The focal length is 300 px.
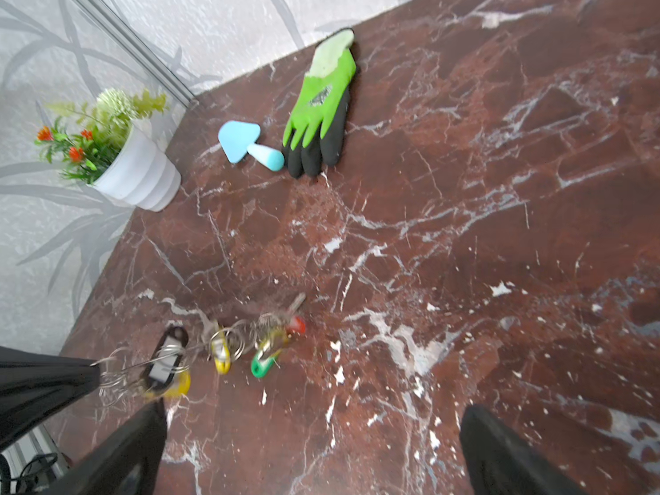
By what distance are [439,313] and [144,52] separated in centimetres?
84.3

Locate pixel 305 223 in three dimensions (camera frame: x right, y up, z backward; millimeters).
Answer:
(-32, 27, -359)

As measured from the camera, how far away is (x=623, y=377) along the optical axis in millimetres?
184

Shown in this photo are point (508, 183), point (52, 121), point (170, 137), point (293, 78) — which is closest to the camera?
point (508, 183)

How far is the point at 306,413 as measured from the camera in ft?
0.863

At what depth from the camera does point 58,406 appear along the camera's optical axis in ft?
0.547

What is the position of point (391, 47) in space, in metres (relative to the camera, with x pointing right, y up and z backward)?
(0.083, 0.256, -0.417)

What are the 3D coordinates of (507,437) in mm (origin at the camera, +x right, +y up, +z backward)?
(44, -44, -78)

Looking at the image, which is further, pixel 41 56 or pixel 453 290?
pixel 41 56

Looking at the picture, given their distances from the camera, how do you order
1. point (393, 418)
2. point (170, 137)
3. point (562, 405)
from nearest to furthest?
point (562, 405)
point (393, 418)
point (170, 137)

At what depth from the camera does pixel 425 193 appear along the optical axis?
29.6 cm

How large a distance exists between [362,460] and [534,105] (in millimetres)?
314

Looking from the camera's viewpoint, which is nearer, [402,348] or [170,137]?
[402,348]

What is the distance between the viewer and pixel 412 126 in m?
0.340

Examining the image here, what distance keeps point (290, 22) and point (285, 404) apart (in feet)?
1.942

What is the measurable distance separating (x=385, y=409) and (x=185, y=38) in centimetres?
77.4

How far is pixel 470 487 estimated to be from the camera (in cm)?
19.4

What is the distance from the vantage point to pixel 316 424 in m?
0.254

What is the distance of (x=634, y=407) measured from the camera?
178 millimetres

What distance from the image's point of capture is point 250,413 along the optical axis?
0.288 metres

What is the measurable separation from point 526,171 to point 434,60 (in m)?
0.188

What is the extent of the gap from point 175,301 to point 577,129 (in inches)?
19.07

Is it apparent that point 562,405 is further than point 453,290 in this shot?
No
